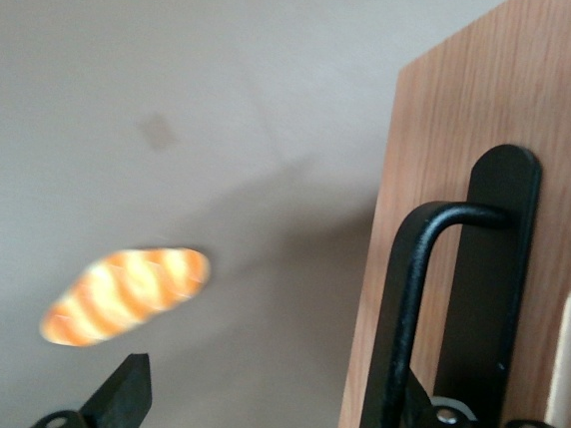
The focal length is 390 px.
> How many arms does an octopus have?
Eight arms
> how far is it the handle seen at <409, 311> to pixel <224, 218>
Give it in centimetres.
~26.2 cm.
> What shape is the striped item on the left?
A long, rounded oval
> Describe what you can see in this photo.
A bread-like item with orange and pale stripes appears in front of a plain grey surface on the left. On the right is a wood-grain panel with a dark handle fixed to it. Dark gripper parts show along the bottom edge, and soft shadows fall across the grey surface.
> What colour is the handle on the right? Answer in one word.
Black
